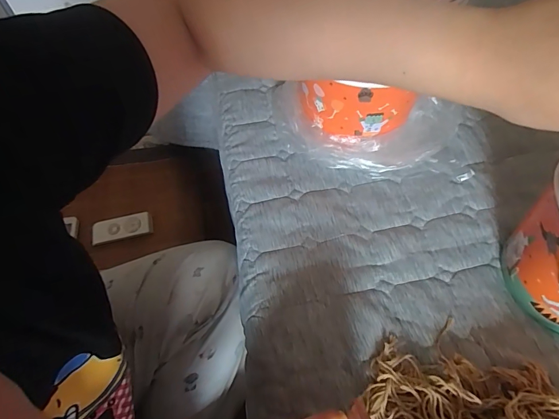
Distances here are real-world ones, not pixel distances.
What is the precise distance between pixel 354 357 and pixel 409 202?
19.2 centimetres

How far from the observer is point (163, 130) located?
0.818 meters

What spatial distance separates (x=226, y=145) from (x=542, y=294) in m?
0.384

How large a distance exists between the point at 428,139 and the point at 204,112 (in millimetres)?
465

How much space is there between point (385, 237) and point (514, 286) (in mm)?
136

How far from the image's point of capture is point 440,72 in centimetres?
23.7

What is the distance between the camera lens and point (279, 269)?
408 mm

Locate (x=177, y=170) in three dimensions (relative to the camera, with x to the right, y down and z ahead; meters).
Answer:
(-0.235, -0.090, 0.882)

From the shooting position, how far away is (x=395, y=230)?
43.4cm

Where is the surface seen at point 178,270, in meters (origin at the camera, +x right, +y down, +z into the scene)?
(-0.153, 0.092, 0.581)

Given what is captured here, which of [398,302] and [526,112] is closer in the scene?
[526,112]

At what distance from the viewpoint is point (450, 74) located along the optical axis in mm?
235

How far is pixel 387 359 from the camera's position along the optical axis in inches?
13.85

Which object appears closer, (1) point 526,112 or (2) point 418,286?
(1) point 526,112

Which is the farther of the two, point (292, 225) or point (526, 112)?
point (292, 225)

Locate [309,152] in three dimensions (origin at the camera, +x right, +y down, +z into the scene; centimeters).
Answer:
(3.6, -6.9, 46.5)

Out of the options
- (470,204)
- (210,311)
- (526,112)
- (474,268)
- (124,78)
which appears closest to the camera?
(526,112)

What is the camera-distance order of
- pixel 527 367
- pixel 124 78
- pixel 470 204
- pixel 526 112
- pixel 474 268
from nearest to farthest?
pixel 526 112, pixel 124 78, pixel 527 367, pixel 474 268, pixel 470 204

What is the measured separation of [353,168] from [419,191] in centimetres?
8.2

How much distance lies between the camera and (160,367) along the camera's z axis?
0.563 m

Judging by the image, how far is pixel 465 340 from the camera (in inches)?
14.62

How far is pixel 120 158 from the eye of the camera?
0.917 meters

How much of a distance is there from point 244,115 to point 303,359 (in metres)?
0.325
